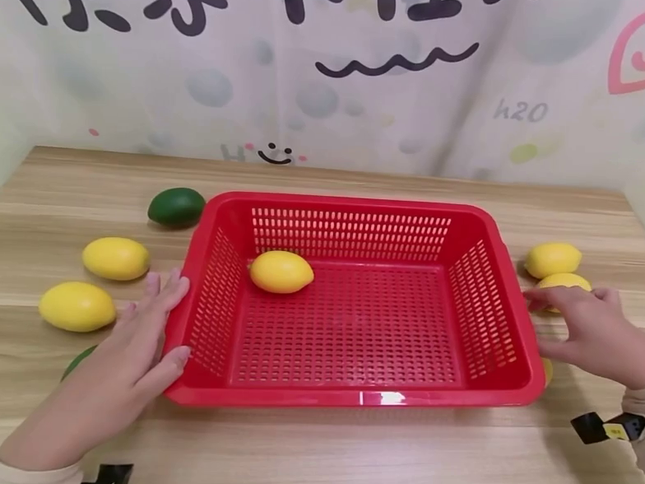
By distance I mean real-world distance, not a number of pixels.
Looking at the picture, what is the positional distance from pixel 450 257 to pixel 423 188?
0.188 meters

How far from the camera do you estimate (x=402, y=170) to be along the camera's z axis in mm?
664

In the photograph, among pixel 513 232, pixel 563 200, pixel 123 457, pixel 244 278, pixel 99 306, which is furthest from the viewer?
pixel 563 200

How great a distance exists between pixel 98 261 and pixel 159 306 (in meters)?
0.177

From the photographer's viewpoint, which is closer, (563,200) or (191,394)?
(191,394)

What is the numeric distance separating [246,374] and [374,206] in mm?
262

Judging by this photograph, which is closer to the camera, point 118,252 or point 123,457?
point 123,457

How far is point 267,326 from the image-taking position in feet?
1.559

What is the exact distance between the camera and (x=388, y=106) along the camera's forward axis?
555 mm

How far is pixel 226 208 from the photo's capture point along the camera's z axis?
1.531 feet

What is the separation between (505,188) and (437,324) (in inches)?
13.21

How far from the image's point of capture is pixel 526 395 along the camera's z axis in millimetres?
340

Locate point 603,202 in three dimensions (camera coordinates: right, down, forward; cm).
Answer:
(49.3, -7.7, 65.2)

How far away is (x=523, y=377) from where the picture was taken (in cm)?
35.4

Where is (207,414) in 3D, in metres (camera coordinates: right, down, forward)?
(-0.119, 0.197, 0.411)

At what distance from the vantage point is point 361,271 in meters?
0.536

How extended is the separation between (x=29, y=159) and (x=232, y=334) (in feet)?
1.501

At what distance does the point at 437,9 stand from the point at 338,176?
11.86 inches

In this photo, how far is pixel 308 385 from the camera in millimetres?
432

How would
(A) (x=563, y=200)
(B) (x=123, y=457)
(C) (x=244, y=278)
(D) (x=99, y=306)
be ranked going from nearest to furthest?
1. (B) (x=123, y=457)
2. (D) (x=99, y=306)
3. (C) (x=244, y=278)
4. (A) (x=563, y=200)

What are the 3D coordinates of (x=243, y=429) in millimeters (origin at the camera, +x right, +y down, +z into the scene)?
(-81, 214, 406)

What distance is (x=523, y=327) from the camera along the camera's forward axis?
14.89 inches

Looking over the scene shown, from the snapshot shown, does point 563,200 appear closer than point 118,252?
No
